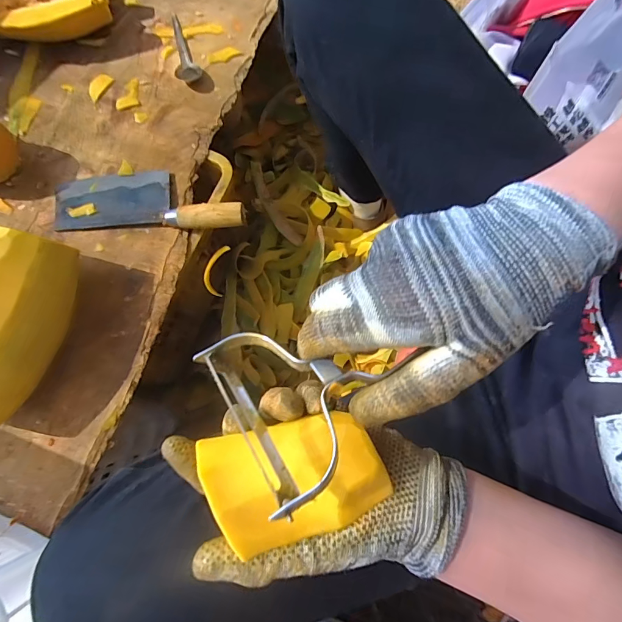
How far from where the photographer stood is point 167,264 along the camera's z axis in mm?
513

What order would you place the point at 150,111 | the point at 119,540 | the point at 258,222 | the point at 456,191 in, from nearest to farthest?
the point at 119,540
the point at 456,191
the point at 150,111
the point at 258,222

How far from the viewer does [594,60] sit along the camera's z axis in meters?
0.546

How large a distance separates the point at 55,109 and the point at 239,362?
472 mm

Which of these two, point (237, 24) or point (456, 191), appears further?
point (237, 24)

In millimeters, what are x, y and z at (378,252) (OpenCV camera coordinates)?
(33, -28, 187)

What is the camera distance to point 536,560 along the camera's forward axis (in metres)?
0.213

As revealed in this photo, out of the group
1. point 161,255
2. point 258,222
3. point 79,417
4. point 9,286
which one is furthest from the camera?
point 258,222

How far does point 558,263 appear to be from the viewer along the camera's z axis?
173mm

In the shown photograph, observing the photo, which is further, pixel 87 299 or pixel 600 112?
pixel 600 112

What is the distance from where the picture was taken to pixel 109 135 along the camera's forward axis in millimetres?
557

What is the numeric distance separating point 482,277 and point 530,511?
15.7 cm

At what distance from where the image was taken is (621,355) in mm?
233

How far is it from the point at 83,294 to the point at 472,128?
0.481m

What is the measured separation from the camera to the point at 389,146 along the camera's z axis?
37.1 cm

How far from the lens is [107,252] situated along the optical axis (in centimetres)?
51.4

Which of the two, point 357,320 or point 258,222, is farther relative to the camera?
point 258,222

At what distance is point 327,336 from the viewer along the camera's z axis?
0.599 ft

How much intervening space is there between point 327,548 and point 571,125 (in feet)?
2.227

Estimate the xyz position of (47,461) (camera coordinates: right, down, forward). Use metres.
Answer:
(-0.301, 0.172, 0.447)

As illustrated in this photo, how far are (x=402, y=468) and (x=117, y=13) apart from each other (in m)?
0.786

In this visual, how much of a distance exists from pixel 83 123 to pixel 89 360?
0.348 metres

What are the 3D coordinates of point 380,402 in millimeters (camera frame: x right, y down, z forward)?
(33, 44, 186)
